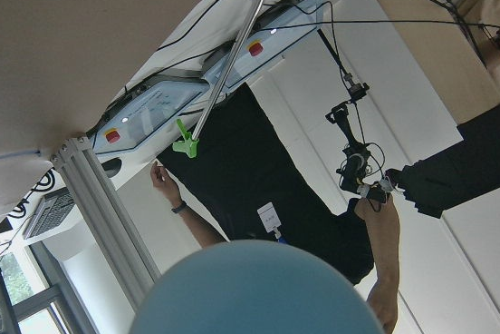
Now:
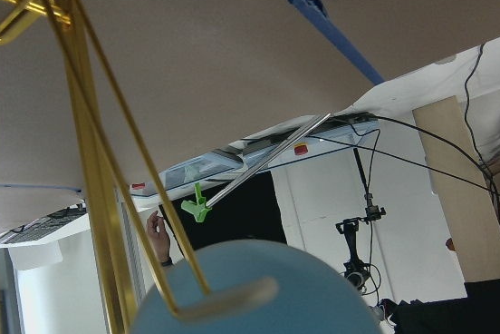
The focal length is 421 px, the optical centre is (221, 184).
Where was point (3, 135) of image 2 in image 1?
out of view
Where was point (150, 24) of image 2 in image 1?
out of view
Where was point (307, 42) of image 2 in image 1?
out of view
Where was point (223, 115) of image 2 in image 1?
[117, 22]
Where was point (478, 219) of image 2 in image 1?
[453, 57]
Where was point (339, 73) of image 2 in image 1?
out of view
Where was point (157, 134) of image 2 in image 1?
[65, 65]
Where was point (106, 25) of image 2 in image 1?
out of view
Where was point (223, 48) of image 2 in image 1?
out of view
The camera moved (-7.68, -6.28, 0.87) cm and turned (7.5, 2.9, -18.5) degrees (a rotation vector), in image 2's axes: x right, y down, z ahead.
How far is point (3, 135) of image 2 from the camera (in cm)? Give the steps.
In image 1: out of view, so can't triangulate
Estimated depth ≈ 34.5 cm
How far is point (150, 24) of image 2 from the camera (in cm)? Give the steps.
In image 1: out of view, so can't triangulate
Estimated depth ≈ 23.5 cm
